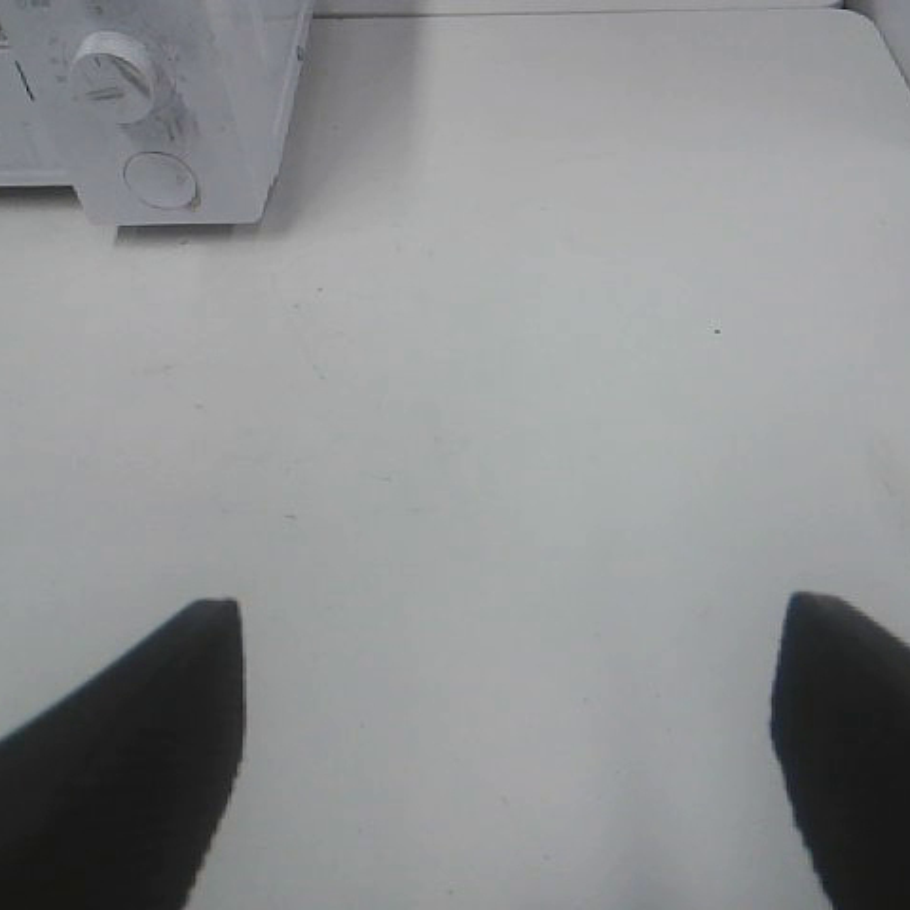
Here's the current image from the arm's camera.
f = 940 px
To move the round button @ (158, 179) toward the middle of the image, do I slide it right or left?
right
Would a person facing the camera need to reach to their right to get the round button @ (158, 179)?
yes
